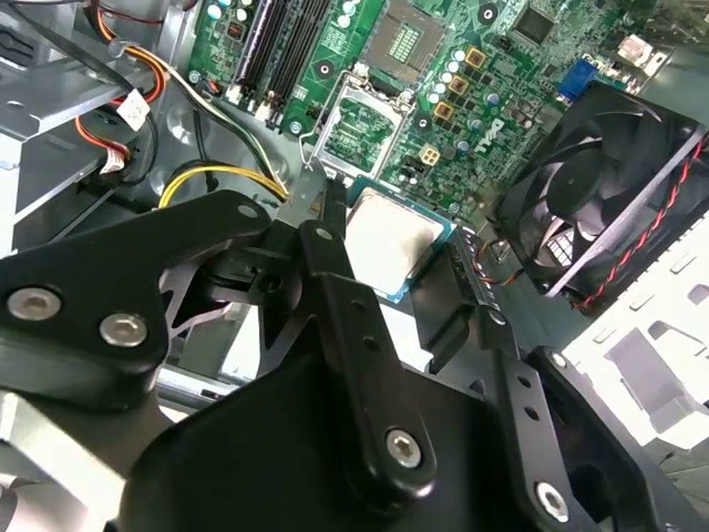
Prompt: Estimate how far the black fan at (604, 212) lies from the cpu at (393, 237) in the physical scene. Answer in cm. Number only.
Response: 11.9

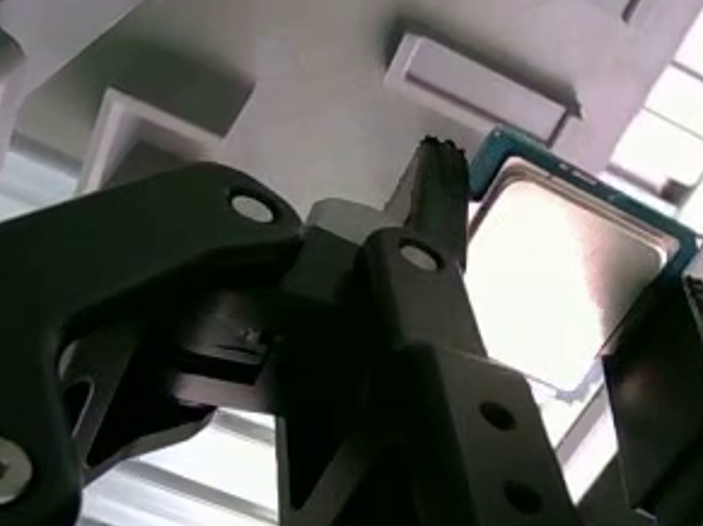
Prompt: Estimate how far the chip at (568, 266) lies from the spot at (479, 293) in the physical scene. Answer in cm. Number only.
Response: 1.5

